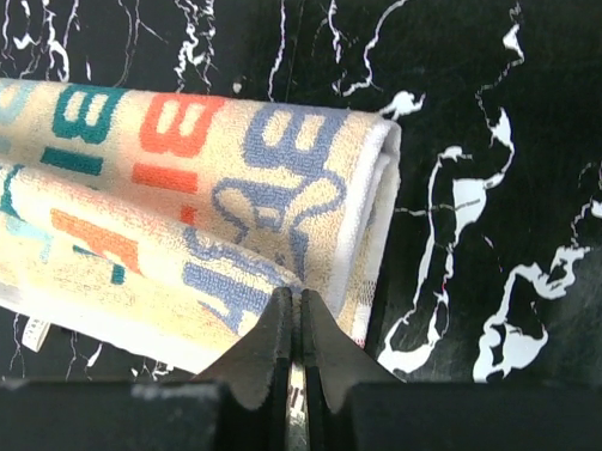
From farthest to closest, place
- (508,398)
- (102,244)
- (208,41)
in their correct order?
(208,41), (102,244), (508,398)

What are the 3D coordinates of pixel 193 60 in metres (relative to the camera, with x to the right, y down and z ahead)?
(-0.055, -0.084, 0.242)

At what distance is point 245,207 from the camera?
0.185m

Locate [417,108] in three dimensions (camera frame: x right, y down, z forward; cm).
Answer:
(4.8, -4.9, 19.6)

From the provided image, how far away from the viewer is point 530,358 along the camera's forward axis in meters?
0.180

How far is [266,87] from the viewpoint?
0.737 ft

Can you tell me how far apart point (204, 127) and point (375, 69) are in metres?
0.077

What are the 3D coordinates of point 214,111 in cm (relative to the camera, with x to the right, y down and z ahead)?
(-3.6, -4.8, 19.9)

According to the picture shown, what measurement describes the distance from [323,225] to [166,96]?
0.325 feet

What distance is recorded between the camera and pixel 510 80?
0.593 ft

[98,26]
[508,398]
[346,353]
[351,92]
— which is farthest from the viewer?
[98,26]

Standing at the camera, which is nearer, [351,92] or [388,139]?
[388,139]

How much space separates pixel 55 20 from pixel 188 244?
0.209 m

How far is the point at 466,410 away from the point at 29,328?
1.093 ft

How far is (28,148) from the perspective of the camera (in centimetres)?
23.3

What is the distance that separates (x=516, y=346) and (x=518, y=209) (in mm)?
54

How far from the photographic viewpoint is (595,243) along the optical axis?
0.558 feet

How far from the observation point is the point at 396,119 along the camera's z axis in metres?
0.199

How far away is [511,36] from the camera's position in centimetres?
18.0

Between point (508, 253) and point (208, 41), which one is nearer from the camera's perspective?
point (508, 253)

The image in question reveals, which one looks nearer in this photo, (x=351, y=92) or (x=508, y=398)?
(x=508, y=398)

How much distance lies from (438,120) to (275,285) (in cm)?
9.9

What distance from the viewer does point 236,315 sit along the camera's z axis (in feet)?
0.510
